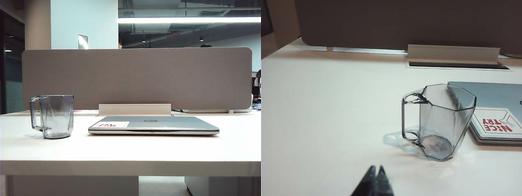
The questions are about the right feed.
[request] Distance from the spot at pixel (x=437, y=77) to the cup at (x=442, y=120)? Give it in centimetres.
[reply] Around 35.3 centimetres.
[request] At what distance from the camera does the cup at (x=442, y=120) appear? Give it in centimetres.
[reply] Around 25.6 centimetres.
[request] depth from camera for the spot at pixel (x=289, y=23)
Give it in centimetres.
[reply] Around 259.8 centimetres.
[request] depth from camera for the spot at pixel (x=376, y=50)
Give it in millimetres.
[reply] Around 789 millimetres.
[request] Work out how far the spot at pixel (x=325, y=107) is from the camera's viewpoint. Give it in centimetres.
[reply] Around 41.1 centimetres.
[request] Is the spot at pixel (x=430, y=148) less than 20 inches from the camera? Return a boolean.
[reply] True
